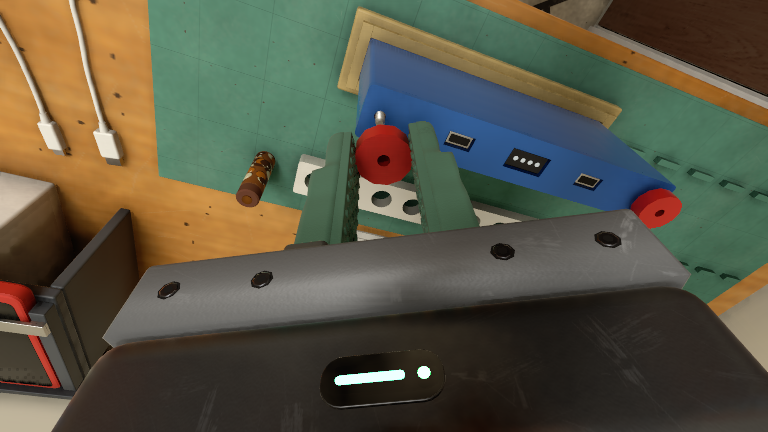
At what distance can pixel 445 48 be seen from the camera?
0.870 ft

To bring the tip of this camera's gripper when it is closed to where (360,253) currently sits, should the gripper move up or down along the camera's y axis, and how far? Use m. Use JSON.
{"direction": "down", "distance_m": 0.040}

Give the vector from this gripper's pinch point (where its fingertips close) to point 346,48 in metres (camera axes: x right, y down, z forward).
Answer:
(-0.029, -0.098, 0.112)

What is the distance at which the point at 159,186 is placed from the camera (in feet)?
1.15

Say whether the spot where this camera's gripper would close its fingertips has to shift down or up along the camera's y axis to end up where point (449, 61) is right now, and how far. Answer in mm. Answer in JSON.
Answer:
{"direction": "up", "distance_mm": 85}

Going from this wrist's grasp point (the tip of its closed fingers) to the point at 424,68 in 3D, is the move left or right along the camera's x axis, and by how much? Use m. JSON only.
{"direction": "right", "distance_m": 0.028}

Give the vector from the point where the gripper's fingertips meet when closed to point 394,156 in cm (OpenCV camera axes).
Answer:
(0.5, 0.6, -0.9)

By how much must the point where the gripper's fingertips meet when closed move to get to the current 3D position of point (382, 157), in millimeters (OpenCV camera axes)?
(0, 5, 0)

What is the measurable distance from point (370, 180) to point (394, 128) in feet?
0.08

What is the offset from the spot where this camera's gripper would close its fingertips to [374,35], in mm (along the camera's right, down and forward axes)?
(-6, -98, 91)

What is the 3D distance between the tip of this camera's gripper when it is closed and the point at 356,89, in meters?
0.14

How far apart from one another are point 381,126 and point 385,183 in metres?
0.03

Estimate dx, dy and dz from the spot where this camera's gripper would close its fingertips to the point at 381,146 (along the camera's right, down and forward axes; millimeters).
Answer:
(-1, 2, -12)

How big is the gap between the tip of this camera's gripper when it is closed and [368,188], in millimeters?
179

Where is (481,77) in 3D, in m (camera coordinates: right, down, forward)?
(0.076, -0.107, 0.273)

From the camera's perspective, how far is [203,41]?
10.50 inches

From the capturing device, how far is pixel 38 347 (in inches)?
11.76

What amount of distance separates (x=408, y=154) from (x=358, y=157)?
0.071 feet

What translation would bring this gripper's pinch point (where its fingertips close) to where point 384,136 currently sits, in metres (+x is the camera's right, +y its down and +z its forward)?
(0.001, -0.001, -0.015)

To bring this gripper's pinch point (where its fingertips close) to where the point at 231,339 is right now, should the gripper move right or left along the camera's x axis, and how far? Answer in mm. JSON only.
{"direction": "left", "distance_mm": 27}
